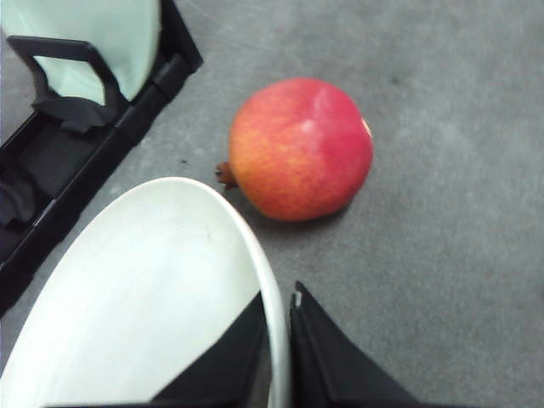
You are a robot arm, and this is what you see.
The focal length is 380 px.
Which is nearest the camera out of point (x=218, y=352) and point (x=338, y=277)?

point (x=218, y=352)

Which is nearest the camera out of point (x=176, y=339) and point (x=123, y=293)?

point (x=176, y=339)

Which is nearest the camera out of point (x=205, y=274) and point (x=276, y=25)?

point (x=205, y=274)

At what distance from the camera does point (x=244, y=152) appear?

19.5 centimeters

